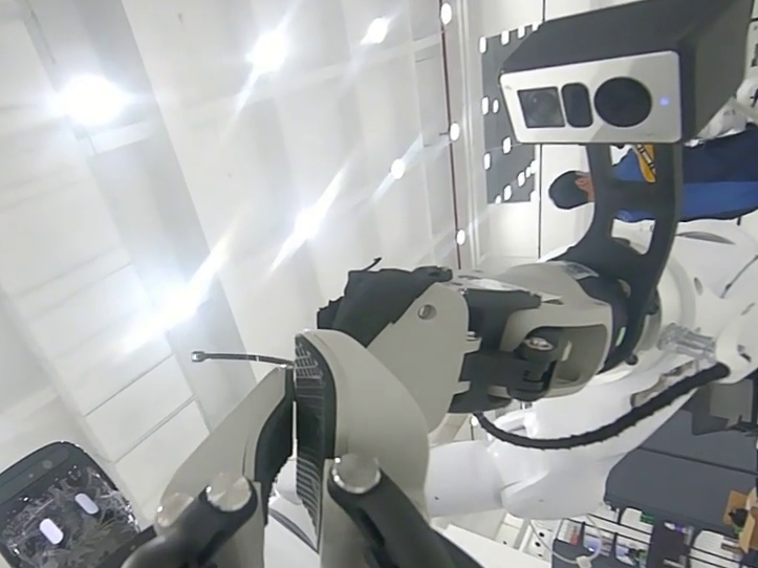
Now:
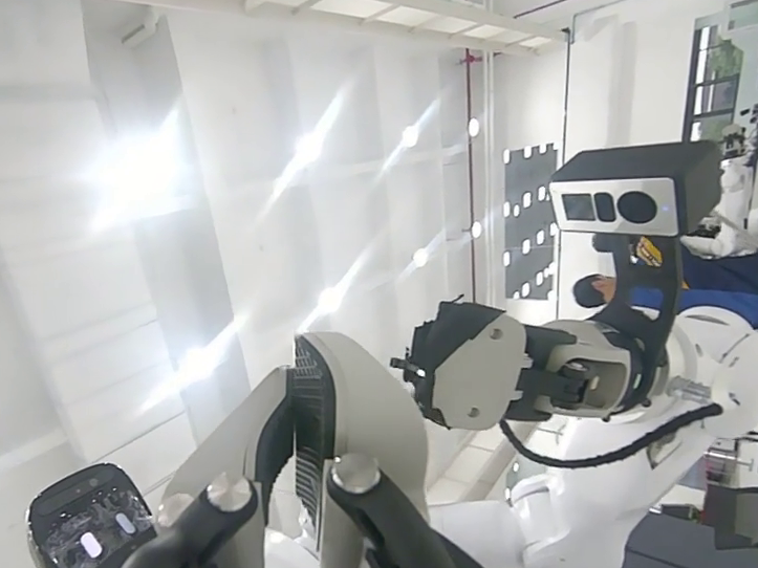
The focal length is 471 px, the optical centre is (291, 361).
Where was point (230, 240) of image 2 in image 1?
[196, 170]
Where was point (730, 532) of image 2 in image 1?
[706, 415]
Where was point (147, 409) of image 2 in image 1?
[134, 352]
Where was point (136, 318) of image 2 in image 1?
[108, 263]
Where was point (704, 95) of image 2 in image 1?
out of view
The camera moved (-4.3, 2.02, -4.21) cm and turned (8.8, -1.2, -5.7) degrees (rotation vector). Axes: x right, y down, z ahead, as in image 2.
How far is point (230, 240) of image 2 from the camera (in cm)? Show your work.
Same point in image 1: (196, 170)
Lens distortion: small
With the camera's turn undone = (196, 170) rotated by (-8.8, 1.2, 5.7) degrees = (226, 243)
Parallax in x = 226 - 230 = -4 px, too small to triangulate
Depth by eye: about 462.4 cm
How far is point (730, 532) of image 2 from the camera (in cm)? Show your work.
Same point in image 1: (706, 415)
Lens distortion: small
With the camera's turn undone = (706, 415) rotated by (-8.8, 1.2, 5.7) degrees = (728, 536)
Parallax in y = 536 - 532 = 4 px, too small to triangulate
Depth by eye: about 300.2 cm
